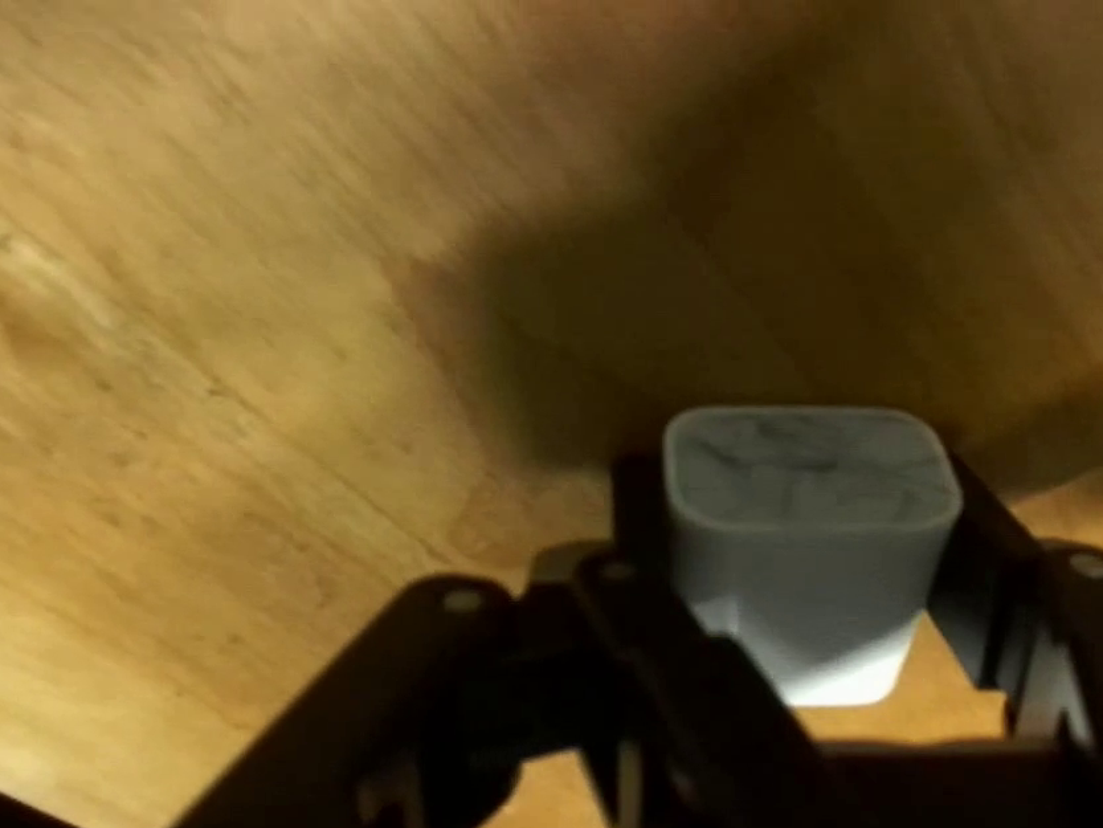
**Question:** Before I do anything, I need to know how wide the charger is.
**Answer:** approximately 1.5 in

**Question:** Depth estimate for the charger, please.
**Answer:** approximately 5.5 in

